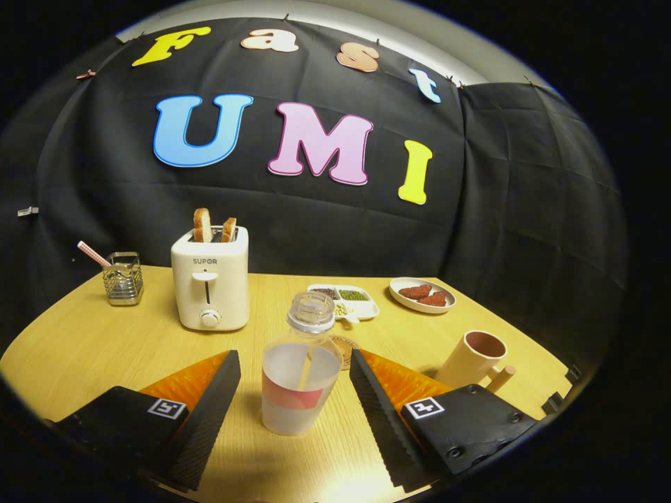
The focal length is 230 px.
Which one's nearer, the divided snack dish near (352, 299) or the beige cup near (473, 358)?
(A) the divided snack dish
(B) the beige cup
B
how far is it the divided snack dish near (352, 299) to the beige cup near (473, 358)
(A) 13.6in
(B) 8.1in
A
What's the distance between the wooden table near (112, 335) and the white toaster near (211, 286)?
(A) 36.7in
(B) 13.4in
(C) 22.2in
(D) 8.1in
D
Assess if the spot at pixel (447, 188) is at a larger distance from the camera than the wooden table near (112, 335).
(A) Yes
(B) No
A
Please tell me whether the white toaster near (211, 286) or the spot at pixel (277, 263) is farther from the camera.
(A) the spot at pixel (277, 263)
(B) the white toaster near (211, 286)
A
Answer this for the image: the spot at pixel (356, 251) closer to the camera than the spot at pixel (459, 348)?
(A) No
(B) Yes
A
